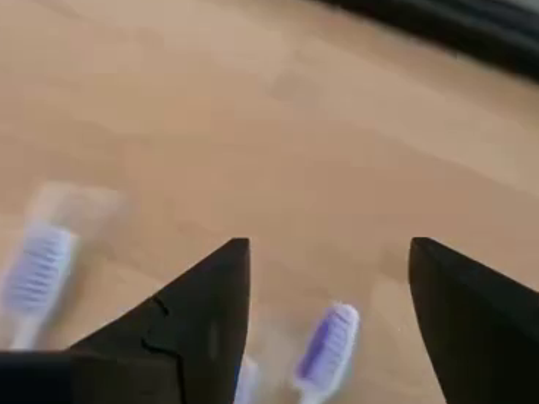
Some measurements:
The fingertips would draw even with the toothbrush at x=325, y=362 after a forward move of 37 mm.
